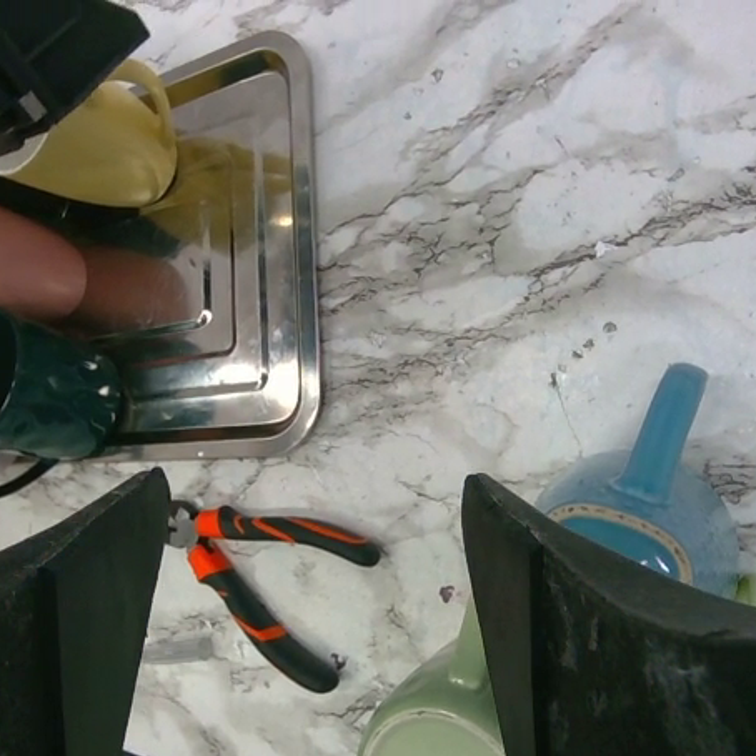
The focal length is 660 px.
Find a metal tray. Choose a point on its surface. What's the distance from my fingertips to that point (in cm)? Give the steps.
Where the fingertips would meet: pixel (310, 490), depth ≈ 14.9 cm
Metal tray: pixel (222, 365), depth ≈ 41.5 cm
Forward = object depth − fingertip depth = 41.5 − 14.9 = 26.6 cm
Right of the fingertips ≈ -6.7 cm
Down from the fingertips ≈ -4.4 cm
Distance = √(forward² + right² + down²) = √(26.6² + (-6.7)² + (-4.4)²) = 27.8 cm
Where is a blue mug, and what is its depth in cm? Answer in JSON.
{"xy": [636, 500], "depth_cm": 21.1}
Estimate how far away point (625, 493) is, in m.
0.21
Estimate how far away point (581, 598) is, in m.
0.08
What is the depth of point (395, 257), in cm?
36.0
